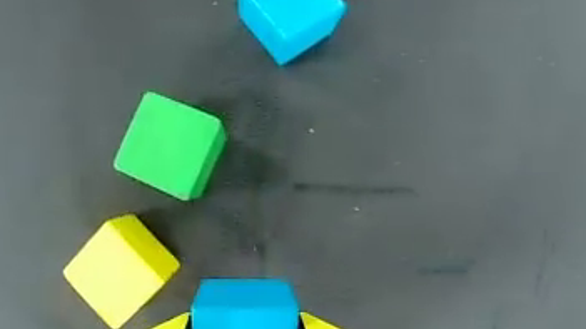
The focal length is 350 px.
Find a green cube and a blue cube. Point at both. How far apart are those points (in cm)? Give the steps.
Green cube: pixel (174, 142), depth ~ 11.7 cm
Blue cube: pixel (244, 319), depth ~ 8.9 cm
Offset in the image plane ~ 5.6 cm
Depth offset = 11.7 - 8.9 = 2.8 cm
Total distance = sqrt(offset in the image plane**2 + depth offset**2) = sqrt(5.6**2 + 2.8**2) = 6.3 cm
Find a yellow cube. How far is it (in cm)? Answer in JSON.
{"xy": [119, 269], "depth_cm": 11.7}
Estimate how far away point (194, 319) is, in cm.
9.0
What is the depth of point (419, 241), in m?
0.149
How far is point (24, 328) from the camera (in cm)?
14.7
